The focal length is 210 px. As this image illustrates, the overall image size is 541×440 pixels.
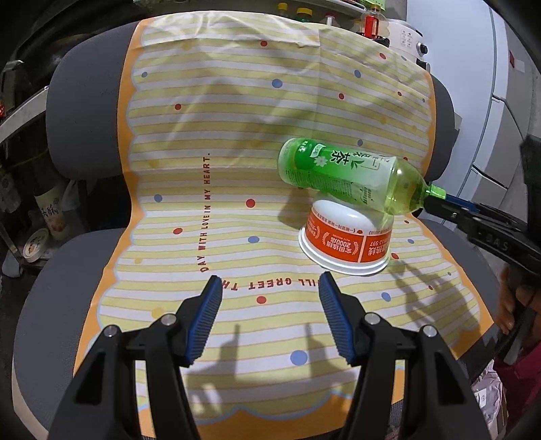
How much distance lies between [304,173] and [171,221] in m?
0.215

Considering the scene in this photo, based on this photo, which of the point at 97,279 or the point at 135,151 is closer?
the point at 97,279

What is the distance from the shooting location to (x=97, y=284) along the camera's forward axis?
7.54 inches

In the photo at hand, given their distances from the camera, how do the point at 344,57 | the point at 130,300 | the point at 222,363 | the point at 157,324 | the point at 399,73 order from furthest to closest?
the point at 399,73 → the point at 344,57 → the point at 130,300 → the point at 222,363 → the point at 157,324

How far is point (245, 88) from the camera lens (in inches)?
9.34

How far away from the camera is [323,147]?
232 millimetres

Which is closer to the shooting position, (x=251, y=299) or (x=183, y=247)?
(x=251, y=299)

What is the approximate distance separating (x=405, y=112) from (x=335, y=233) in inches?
11.32

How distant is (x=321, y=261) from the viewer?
0.257m

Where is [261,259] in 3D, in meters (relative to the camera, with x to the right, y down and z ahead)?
(-0.011, 0.037, 0.250)

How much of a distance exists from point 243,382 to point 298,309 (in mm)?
91

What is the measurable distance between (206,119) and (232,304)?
0.784 ft

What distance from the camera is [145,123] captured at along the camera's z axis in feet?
0.761

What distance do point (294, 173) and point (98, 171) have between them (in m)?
0.310

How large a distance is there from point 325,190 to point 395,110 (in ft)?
0.750

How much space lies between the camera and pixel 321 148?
0.231 meters

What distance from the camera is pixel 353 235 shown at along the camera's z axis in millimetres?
226

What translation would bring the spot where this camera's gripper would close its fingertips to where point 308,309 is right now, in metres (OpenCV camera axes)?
(0.039, 0.047, 0.069)

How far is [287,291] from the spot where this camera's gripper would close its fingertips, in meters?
0.091

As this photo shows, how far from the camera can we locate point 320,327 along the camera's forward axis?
183mm

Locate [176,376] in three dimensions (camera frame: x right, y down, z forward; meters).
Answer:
(-0.030, 0.047, 0.049)

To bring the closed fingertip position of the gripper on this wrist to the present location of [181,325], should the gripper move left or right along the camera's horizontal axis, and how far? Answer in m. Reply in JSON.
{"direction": "left", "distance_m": 0.036}

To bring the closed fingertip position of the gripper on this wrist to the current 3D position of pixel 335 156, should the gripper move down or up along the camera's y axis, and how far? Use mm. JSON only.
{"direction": "up", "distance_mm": 118}

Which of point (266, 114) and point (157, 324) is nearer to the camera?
point (157, 324)

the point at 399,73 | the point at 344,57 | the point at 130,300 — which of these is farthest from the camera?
the point at 399,73

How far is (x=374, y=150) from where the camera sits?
312mm

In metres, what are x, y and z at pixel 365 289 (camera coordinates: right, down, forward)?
(0.115, 0.073, 0.224)
